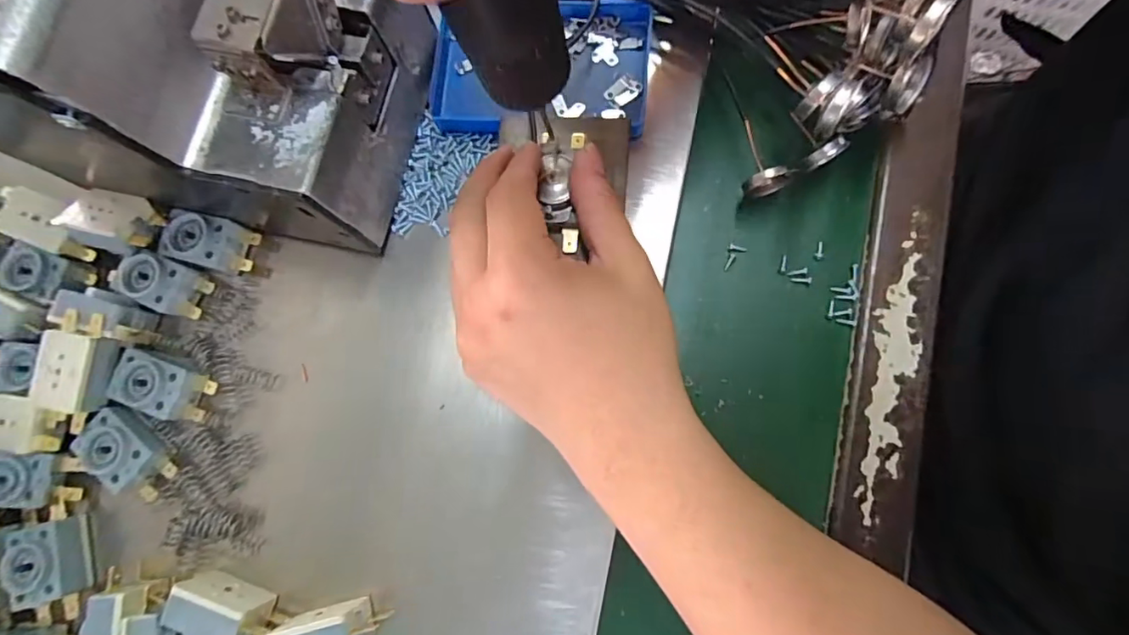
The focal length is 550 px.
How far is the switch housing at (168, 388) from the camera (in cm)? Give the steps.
Edges: (112, 374), (202, 412)
Actual size ≈ 5.0 cm
Apparent size = √((202 - 112)² + (412 - 374)²) = 98 px
Depth = focal length · actual size / apparent size = 550 · 5.0 / 98 = 28.1 cm
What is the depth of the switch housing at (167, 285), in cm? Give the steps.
Edges: (109, 273), (201, 310)
Actual size ≈ 5.2 cm
Apparent size = √((201 - 109)² + (310 - 273)²) = 99 px
Depth = focal length · actual size / apparent size = 550 · 5.2 / 99 = 28.9 cm
